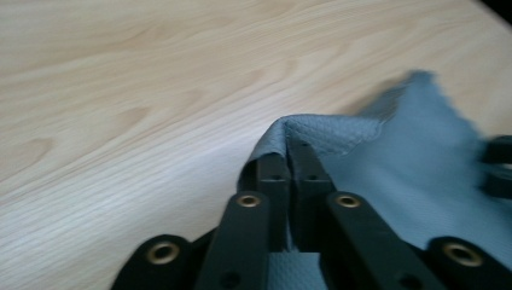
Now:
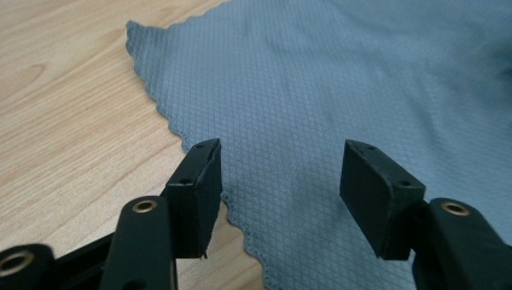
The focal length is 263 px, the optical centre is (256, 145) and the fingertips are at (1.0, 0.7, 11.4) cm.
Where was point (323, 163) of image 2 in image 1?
out of view
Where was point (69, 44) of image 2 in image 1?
[81, 116]
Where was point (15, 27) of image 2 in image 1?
[12, 77]
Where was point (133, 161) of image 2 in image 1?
out of view
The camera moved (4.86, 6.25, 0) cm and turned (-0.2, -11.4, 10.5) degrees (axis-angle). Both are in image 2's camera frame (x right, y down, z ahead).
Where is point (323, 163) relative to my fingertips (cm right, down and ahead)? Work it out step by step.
In image 1: out of view, so can't triangulate
Depth ≈ 12.1 cm
Right of the camera = (x - centre x) · depth / focal length = (323 - 256) · 12.1 / 263 = 3.1 cm
Down from the camera = (y - centre y) · depth / focal length = (163 - 145) · 12.1 / 263 = 0.8 cm
From the fingertips = (right, down, depth) - fingertips = (3.1, 0.8, 12.1) - (1.0, 0.7, 11.4) = (2.1, 0.1, 0.7) cm
If I closed now, would that point be between the fingertips? maybe
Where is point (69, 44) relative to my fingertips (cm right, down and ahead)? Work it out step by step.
In image 1: (81, 116)
Lens distortion: small
Without the rotation = (81, 116) rotated by (0.2, 11.4, -10.5) degrees = (146, 143)
Parallax in y = 143 - 44 = 99 px
Pixels from centre = 143 - 145 = -2 px
Depth = (focal length · move down - pixels from centre · move ahead) / parallax = (263 · 6.25 - (-2) · 0) / 99 = (1643.75 - 0) / 99 = 1643.75 / 99 = 16.6 cm
Right of the camera ≈ -11.9 cm
Down from the camera ≈ -6.5 cm
From the fingertips = (right, down, depth) - fingertips = (-11.9, -6.5, 16.6) - (1.0, 0.7, 11.4) = (-12.9, -7.2, 5.2) cm
If I closed now, would that point be between the fingertips? no
